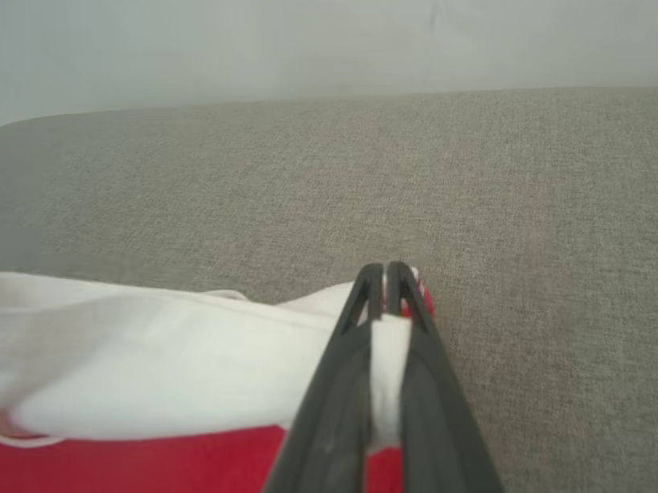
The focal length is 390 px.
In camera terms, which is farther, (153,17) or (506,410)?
(153,17)

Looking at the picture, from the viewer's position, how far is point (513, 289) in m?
0.150

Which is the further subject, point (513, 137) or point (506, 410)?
point (513, 137)

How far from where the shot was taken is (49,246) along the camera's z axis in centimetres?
26.5

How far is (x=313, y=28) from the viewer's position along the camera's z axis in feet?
1.383

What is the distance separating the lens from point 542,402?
0.121 meters

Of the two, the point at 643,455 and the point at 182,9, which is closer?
the point at 643,455

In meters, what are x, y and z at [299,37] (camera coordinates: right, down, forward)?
(-0.029, -0.221, 0.437)

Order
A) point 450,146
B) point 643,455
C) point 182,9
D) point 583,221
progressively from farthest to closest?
point 182,9
point 450,146
point 583,221
point 643,455

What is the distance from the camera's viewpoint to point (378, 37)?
1.302 ft

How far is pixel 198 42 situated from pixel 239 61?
0.053 metres

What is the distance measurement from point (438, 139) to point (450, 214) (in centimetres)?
6.6

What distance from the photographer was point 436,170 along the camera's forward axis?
8.19 inches

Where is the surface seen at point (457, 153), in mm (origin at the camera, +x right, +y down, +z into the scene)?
(71, -52, 213)

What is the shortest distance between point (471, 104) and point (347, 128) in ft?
0.270

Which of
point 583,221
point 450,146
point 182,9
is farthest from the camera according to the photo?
point 182,9

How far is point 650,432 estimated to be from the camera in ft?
0.342

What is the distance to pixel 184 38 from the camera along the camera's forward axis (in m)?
0.503

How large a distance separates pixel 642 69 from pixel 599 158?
211mm

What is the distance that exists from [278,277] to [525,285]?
0.112m

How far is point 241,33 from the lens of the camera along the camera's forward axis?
46.5 centimetres

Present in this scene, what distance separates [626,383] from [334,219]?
14.6cm

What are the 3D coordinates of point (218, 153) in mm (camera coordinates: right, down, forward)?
(-74, -63, 289)
